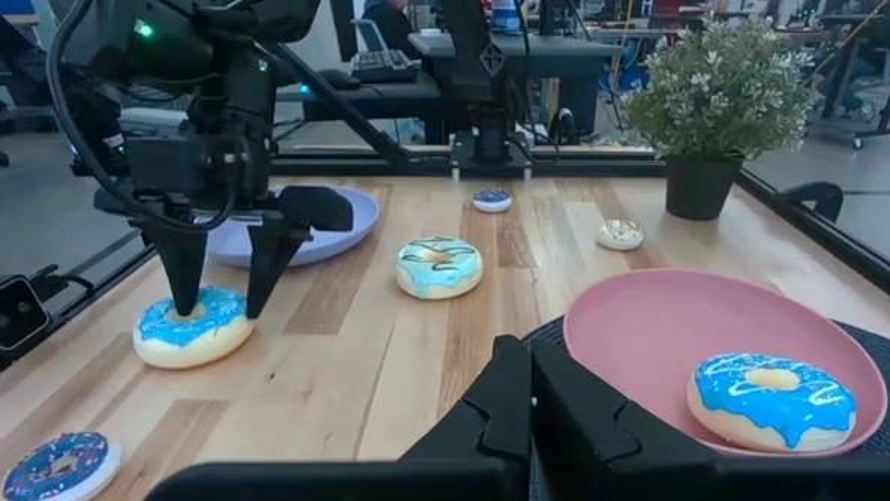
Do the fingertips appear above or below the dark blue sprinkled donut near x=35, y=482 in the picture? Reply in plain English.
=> In the picture, the fingertips are above the dark blue sprinkled donut near x=35, y=482.
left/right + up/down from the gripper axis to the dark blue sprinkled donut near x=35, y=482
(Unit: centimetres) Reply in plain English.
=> The sideways and vertical offset from the gripper's axis to the dark blue sprinkled donut near x=35, y=482 is 23.5 cm left and 12.8 cm down.
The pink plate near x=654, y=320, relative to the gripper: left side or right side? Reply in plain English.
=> With respect to the fingers, the pink plate near x=654, y=320 is located on the right.
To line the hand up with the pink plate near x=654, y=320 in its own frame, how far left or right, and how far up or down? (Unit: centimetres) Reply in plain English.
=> To line the gripper up with the pink plate near x=654, y=320 in its own frame, it should move 12.3 cm right and 11.3 cm down.
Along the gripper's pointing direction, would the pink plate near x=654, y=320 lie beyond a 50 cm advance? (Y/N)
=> N.
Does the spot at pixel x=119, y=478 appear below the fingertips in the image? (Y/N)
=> Y.
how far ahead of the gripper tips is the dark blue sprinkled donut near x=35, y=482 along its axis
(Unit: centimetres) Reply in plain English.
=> Along where the gripper points, the separation between its tips and the dark blue sprinkled donut near x=35, y=482 is 9.3 cm.
